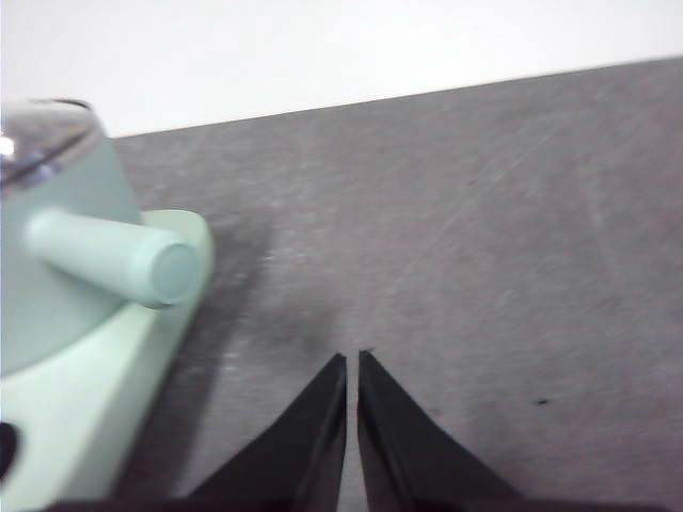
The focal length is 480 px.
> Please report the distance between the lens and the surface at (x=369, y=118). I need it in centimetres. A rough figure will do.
about 63 centimetres
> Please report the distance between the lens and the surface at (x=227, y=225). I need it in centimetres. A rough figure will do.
about 45 centimetres
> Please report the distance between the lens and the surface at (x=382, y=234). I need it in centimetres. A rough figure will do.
about 39 centimetres
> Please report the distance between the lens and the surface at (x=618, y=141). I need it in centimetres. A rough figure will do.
about 46 centimetres
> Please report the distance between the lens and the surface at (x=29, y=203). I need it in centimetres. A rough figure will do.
about 22 centimetres
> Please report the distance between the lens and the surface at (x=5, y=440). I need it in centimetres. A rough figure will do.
about 20 centimetres
